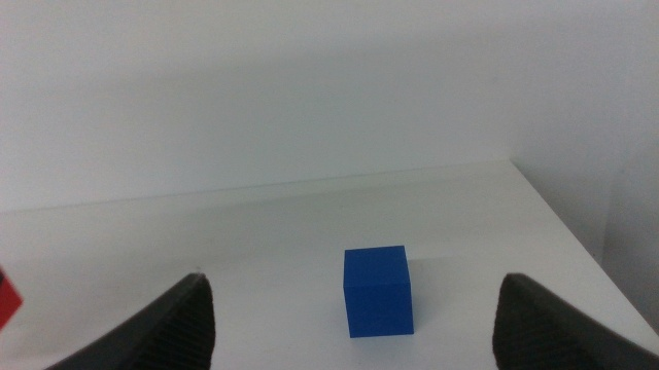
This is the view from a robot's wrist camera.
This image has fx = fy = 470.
is the camera less than 0.2m away from the red cube at (5, 299) no
How far is the point at (654, 15) from me, looking through this camera? Roughly 0.545m from the viewpoint.
Does the point at (322, 170) lie farther from the camera than the point at (60, 281)? yes
What's the distance from my viewpoint to the point at (580, 150)? About 0.648m.
Estimate how far the red cube at (5, 299) lies from the point at (60, 281) in the physical scene. Close to 0.149m.
how far away is the point at (305, 164) from the camera in this shot Roughly 0.666m from the viewpoint.
distance from camera to the point at (183, 28)? Looks like 0.588m.
So how far away from us is the point at (658, 283) in this picture? That's 0.583m.
